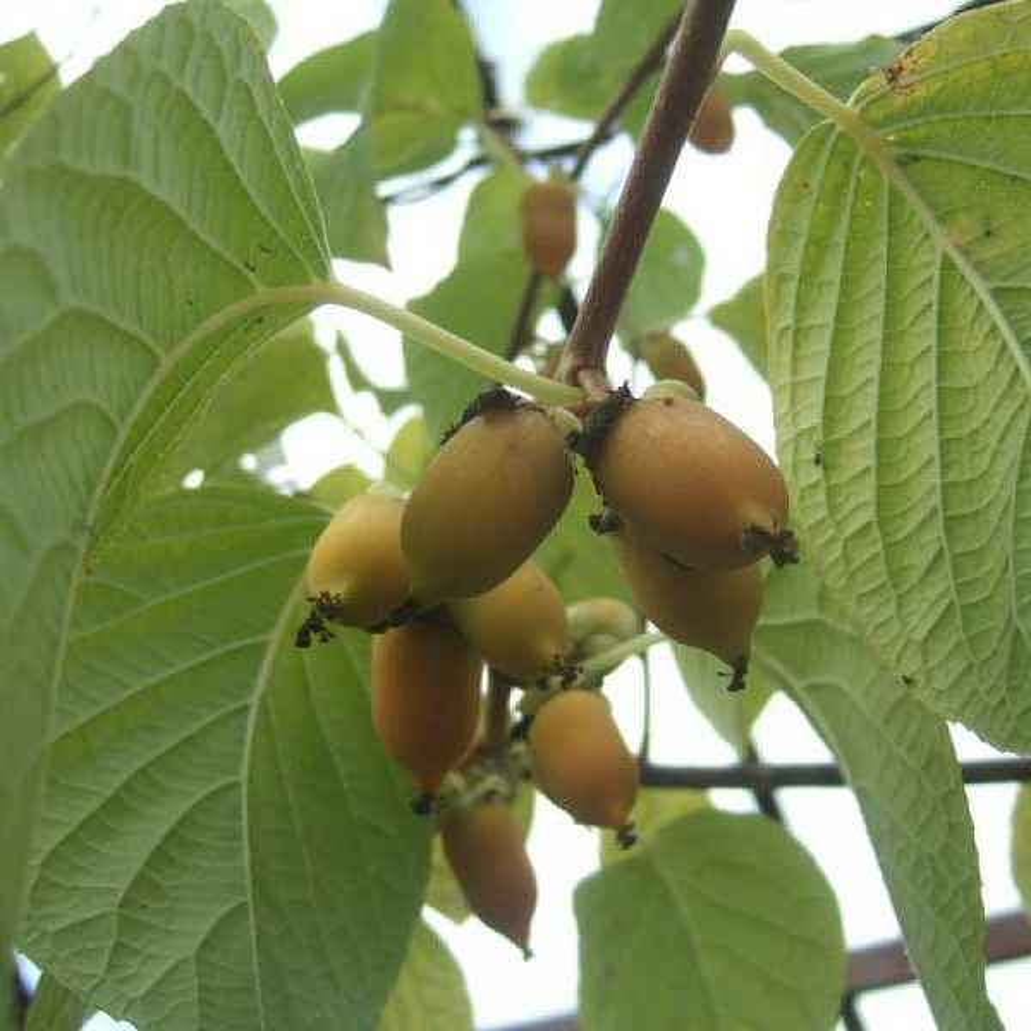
Operator: is the small unripe fruit located at x=689, y=483 thinner than 3 centimetres across
True or false?
Robot: True.
Operator: How far should the jaws open to grab the cluster of fruit located at x=519, y=619 in centimetres? Roughly is fine. Don't use digits.
Robot: Five centimetres.
Operator: What would the small unripe fruit located at x=689, y=483 measure tip to tip in centimetres? Roughly is fine. Don't use digits.
Robot: Three centimetres.
